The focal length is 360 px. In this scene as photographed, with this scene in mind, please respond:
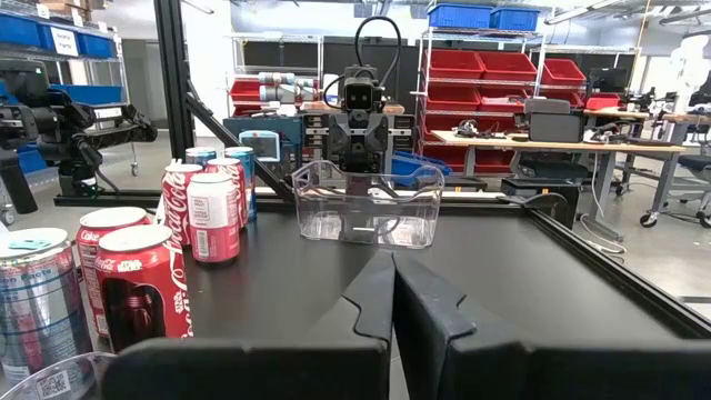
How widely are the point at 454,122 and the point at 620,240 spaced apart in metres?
1.89

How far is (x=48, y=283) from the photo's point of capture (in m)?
0.26

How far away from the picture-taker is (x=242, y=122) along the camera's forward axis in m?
2.88

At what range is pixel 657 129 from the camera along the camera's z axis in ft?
11.12

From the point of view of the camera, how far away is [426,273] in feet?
0.29

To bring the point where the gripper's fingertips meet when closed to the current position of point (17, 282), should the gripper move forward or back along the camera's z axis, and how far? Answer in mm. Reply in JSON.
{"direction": "forward", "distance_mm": 136}

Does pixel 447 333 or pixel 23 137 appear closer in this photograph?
pixel 447 333

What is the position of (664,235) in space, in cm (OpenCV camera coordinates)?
(265.9, 27.8, 308.5)

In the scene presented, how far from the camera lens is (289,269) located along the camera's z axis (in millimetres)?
525

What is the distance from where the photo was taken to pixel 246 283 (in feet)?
1.57

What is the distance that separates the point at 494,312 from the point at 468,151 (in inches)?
119.14

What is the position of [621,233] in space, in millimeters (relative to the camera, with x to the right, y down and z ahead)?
(2286, 269, 3089)

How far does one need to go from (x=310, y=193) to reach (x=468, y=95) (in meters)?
3.83

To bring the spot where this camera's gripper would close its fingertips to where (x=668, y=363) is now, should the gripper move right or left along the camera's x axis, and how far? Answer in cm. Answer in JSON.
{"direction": "right", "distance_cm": 2.0}

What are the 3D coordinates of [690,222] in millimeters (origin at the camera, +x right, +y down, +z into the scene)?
(3202, 192, 3434)

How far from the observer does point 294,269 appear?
526 mm

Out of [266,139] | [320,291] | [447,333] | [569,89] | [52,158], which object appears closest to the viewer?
[447,333]

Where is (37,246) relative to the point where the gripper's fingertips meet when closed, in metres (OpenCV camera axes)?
(-0.242, 0.013, 0.150)

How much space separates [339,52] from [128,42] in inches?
109.16

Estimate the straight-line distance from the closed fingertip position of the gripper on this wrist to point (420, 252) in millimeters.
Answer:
496

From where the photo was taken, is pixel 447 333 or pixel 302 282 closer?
pixel 447 333

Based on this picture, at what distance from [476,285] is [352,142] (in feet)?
0.92

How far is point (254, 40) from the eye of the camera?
4.43m

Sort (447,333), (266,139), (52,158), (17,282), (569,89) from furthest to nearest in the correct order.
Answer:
(569,89), (266,139), (52,158), (17,282), (447,333)

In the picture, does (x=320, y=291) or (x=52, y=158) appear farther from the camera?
(x=52, y=158)

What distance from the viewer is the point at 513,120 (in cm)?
384.5

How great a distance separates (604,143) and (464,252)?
3314 mm
